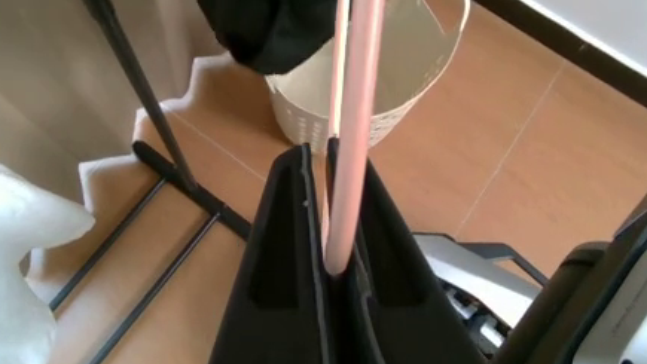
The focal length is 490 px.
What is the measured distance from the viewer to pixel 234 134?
131.9cm

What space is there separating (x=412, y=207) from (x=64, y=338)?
3.022ft

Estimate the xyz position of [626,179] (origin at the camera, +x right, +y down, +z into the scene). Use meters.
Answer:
(0.834, -0.009, 1.400)

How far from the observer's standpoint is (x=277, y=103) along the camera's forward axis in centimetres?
112.2

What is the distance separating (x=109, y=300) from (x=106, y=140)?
390mm

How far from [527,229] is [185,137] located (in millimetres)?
949

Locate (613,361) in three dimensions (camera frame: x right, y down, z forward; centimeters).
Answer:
(16.3, 10.1, 28.5)

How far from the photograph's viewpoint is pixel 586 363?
291 millimetres

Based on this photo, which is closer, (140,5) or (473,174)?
(140,5)

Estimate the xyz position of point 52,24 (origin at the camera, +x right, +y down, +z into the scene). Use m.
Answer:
(-0.423, -0.247, 0.721)

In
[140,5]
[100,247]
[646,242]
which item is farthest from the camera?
[100,247]

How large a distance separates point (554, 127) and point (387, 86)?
1.749 ft

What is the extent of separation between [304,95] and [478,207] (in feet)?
1.81

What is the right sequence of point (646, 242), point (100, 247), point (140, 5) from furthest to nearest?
point (100, 247)
point (140, 5)
point (646, 242)

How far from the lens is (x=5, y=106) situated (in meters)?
0.78

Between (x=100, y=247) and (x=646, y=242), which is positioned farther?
(x=100, y=247)

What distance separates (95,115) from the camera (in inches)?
40.00

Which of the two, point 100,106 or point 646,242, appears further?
point 100,106

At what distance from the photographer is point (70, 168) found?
1094 millimetres

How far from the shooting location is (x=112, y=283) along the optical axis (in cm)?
115.0

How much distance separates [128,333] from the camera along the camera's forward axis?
1.12 metres

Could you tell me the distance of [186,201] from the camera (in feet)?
4.07

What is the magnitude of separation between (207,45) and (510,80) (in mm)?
884
